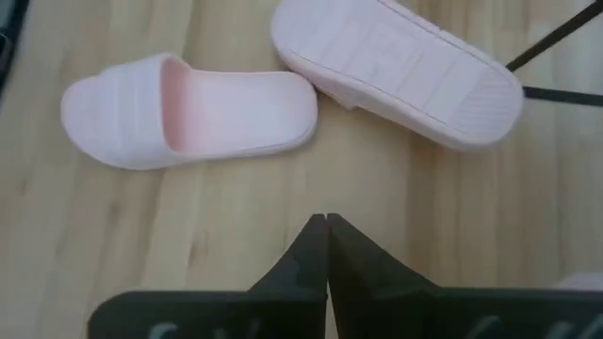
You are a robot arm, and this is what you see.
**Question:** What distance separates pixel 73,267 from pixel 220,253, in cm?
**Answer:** 14.7 cm

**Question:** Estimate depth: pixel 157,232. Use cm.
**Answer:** 30.1 cm

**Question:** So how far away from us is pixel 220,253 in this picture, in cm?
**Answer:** 29.5 cm

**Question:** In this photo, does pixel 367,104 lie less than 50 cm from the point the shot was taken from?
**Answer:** Yep

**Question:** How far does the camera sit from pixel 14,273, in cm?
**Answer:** 30.0 cm

